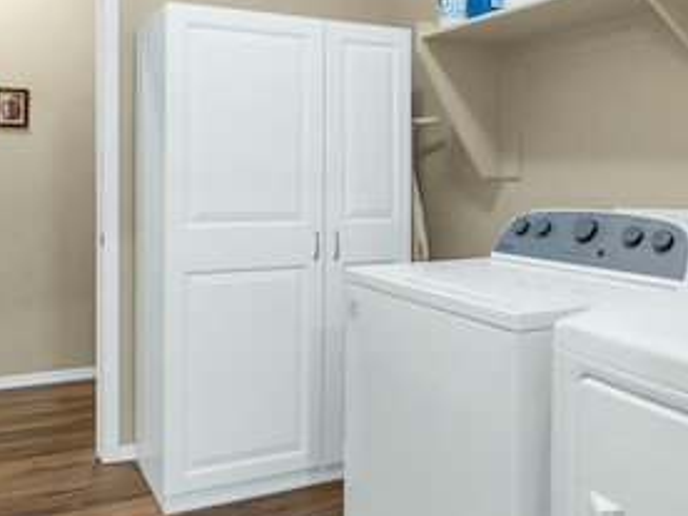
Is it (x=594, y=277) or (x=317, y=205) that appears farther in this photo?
(x=317, y=205)

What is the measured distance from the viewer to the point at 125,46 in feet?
8.88

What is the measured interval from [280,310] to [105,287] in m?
0.77

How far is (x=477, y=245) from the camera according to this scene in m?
2.78

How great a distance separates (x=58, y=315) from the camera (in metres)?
3.93

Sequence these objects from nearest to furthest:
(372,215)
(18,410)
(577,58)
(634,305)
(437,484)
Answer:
(634,305), (437,484), (577,58), (372,215), (18,410)

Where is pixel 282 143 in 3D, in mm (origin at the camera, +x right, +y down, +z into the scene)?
(-221, -422, 2470)

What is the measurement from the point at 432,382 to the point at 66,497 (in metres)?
1.68

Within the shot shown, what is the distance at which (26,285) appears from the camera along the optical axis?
3838 millimetres

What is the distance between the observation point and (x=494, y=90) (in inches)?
101

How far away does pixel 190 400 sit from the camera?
2454 millimetres

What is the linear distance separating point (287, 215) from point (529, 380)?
137cm

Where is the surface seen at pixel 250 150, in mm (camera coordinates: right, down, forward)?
(-333, -389, 2429)

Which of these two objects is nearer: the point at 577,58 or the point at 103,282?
the point at 577,58

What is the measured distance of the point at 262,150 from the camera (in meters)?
2.45

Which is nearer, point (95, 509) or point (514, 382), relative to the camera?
point (514, 382)

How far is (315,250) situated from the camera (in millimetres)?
2576

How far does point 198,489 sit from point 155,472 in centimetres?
20

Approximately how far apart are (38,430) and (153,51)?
184cm

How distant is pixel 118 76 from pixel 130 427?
1422 millimetres

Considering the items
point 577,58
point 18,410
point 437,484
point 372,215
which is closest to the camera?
point 437,484

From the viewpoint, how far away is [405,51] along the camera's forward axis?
264cm

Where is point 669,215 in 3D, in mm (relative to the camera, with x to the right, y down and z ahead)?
(866, -122, 1867)
